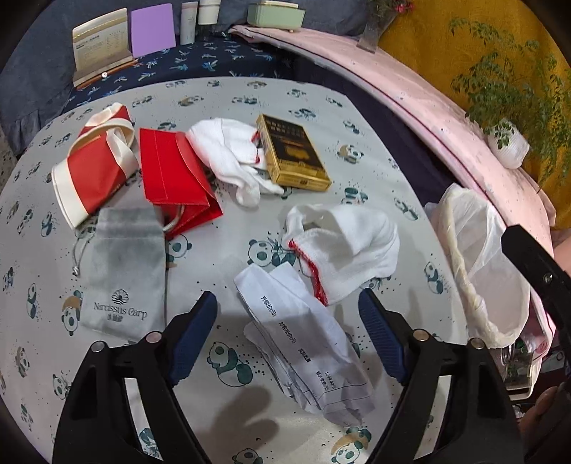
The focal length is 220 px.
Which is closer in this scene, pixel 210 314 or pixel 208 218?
pixel 210 314

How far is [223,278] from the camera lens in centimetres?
14.4

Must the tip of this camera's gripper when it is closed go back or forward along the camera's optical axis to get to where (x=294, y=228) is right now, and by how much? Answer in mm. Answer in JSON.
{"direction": "forward", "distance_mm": 29}

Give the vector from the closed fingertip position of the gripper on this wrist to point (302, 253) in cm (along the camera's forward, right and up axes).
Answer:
(2.2, 1.2, 1.9)

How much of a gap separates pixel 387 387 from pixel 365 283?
0.285ft

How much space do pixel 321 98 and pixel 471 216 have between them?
0.337 meters

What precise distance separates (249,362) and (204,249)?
8.4 centimetres

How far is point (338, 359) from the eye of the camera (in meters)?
0.106

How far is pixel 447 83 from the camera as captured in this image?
0.613 meters

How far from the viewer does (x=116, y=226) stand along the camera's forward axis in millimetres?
128

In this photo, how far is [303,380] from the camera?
0.342 feet

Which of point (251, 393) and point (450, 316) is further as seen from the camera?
point (450, 316)

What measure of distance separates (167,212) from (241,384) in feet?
0.410

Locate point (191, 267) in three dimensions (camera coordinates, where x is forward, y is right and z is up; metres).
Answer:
(0.143, -0.067, -0.025)

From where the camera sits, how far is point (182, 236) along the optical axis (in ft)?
0.497

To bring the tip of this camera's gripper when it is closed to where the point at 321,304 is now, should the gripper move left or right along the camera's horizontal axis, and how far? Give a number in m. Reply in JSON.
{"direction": "right", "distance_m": 0.020}

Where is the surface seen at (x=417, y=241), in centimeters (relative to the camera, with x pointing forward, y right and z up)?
(19.3, 13.2, -1.0)

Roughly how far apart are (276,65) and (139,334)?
744mm

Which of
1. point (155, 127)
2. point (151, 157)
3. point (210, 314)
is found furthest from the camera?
point (155, 127)

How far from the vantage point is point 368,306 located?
9.8 centimetres

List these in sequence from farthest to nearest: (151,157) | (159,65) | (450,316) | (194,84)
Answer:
(159,65)
(194,84)
(450,316)
(151,157)

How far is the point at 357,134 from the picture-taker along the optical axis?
0.272 meters

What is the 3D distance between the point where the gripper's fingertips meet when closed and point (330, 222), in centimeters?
4.9

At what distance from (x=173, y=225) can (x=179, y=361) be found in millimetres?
100

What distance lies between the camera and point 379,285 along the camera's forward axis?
0.532 ft

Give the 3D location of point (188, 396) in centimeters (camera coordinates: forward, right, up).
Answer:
(9.9, -6.1, -10.3)

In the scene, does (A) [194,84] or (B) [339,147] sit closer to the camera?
(B) [339,147]
